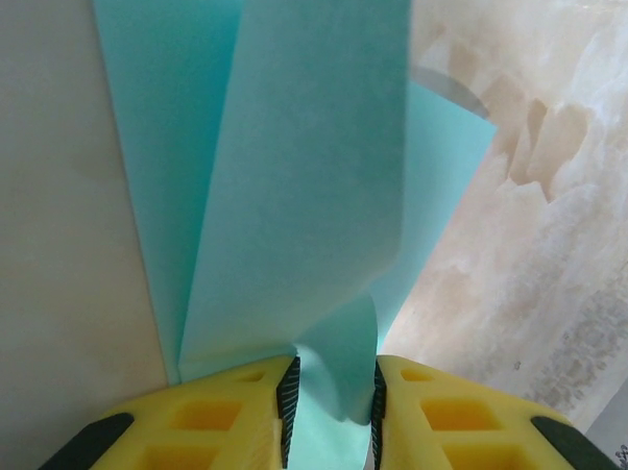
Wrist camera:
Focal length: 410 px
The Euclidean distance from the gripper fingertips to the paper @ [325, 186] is 1.9 in.
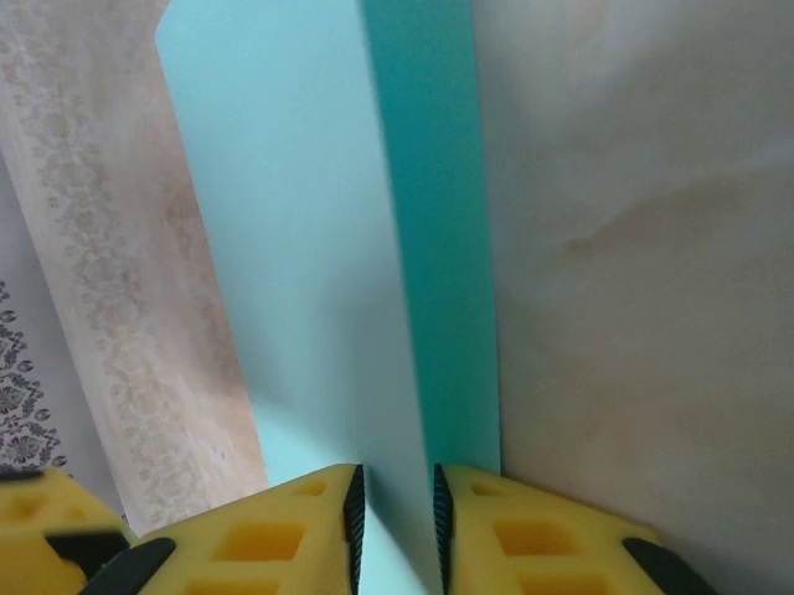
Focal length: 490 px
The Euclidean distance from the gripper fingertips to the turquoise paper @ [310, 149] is 2.6 in.
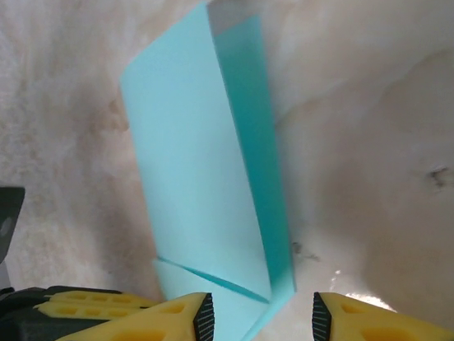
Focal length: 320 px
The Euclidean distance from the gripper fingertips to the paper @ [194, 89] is 3.5 in.
